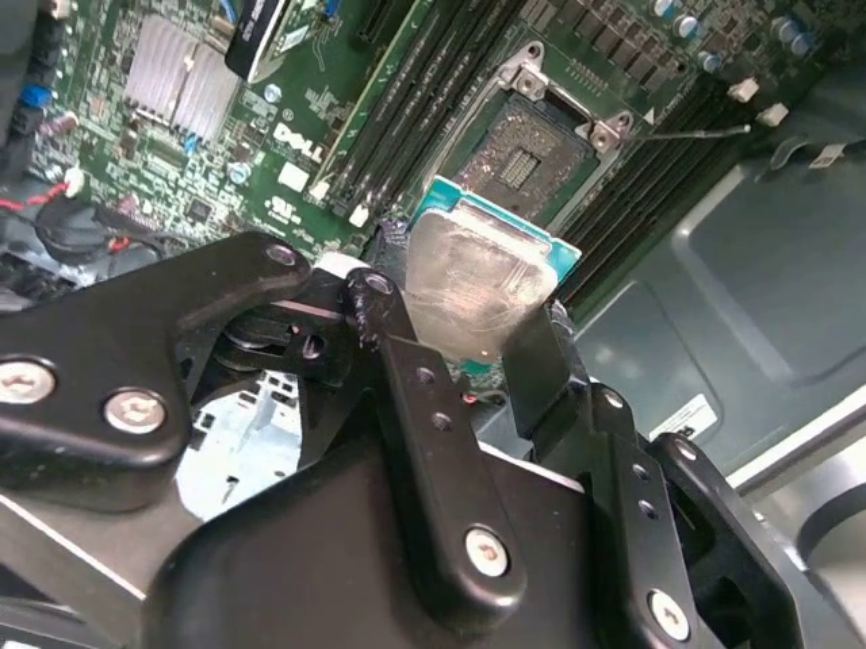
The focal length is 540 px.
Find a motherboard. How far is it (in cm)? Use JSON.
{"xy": [299, 121], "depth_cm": 26.3}
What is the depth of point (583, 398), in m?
0.119
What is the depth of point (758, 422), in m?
0.197
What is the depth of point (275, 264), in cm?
10.0
